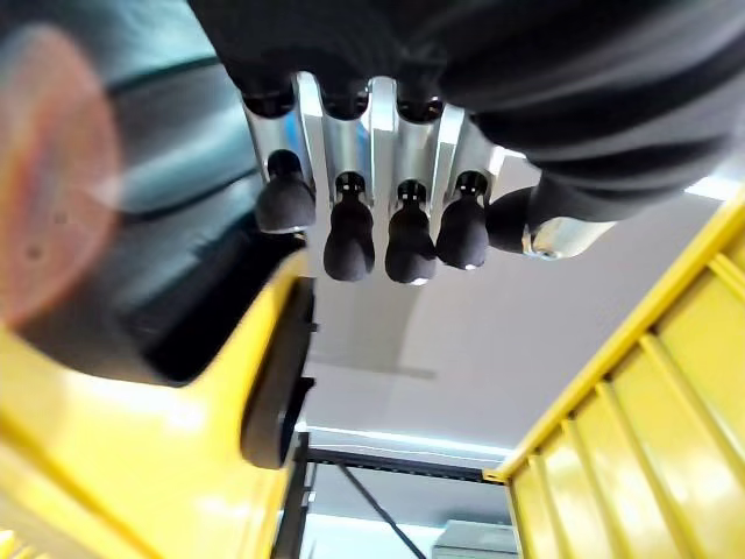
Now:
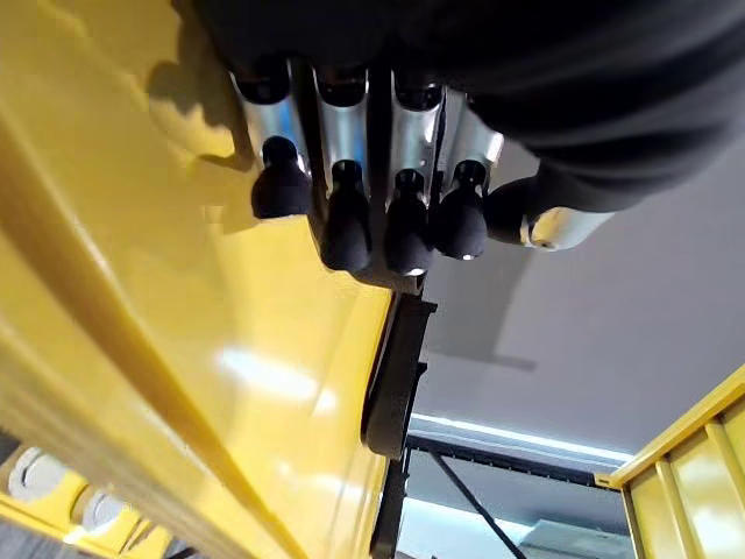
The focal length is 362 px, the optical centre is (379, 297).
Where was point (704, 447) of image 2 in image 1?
[562, 441]
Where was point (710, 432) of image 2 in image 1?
[566, 427]
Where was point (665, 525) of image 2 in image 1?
[537, 512]
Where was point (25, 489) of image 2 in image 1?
out of view
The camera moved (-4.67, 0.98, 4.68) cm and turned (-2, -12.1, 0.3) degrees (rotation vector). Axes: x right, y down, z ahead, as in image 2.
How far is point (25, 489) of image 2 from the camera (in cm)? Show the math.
In image 1: out of view, so can't triangulate
Depth by eye ≈ 48.3 cm
